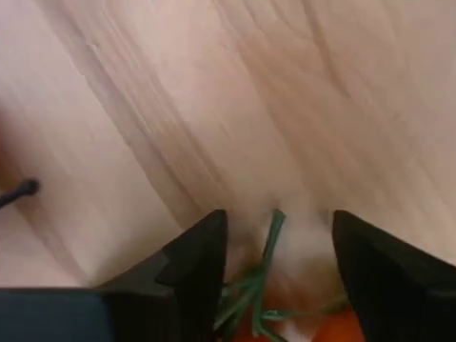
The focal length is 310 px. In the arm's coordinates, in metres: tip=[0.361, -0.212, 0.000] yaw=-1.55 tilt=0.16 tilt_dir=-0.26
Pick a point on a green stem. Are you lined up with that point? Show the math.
Green stem: at (266, 256)
Where the gripper would land: (283, 227)
Gap right in the image ~ -0.005 m
Gap up in the image ~ -0.012 m
Image right, in the arm's axes = (cos(yaw), sin(yaw)) = (cos(-1.55), sin(-1.55)) = (0.021, -1.000)
Image up, in the arm's axes = (-sin(yaw), cos(yaw)) = (1.000, 0.021)
Move = gap right * image right + gap up * image up = -0.005 * (0.021, -1.000) + (-0.012) * (1.000, 0.021) = (-0.012, 0.005) m
Target = tip + move = (0.361, -0.212) + (-0.012, 0.005) = (0.349, -0.207) m
Distance to move = sqrt((-0.012)**2 + 0.005**2) = 0.013 m
Lined up (within 0.02 m)? 0.013 < 0.02, so yes
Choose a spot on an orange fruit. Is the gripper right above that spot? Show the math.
Orange fruit: at (327, 328)
Where the gripper would land: (283, 227)
Gap right in the image ~ 0.018 m
Gap up in the image ~ -0.042 m
Image right, in the arm's axes = (cos(yaw), sin(yaw)) = (cos(-1.55), sin(-1.55)) = (0.021, -1.000)
Image up, in the arm's axes = (-sin(yaw), cos(yaw)) = (1.000, 0.021)
Move = gap right * image right + gap up * image up = 0.018 * (0.021, -1.000) + (-0.042) * (1.000, 0.021) = (-0.042, -0.019) m
Target = tip + move = (0.361, -0.212) + (-0.042, -0.019) = (0.319, -0.231) m
Distance to move = sqrt((-0.042)**2 + (-0.019)**2) = 0.046 m
Lined up (within 0.02 m)? 0.046 >= 0.02, so no
